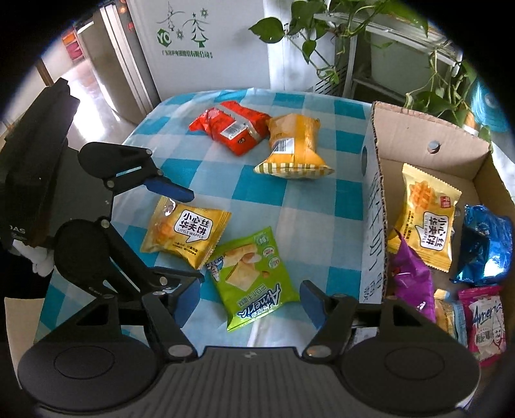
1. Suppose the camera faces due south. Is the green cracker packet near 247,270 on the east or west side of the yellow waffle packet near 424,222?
east
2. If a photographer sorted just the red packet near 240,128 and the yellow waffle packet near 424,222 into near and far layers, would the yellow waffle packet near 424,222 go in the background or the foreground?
the foreground
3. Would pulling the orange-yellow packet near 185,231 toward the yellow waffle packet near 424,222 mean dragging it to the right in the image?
yes
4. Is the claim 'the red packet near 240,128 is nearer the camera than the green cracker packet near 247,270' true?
no
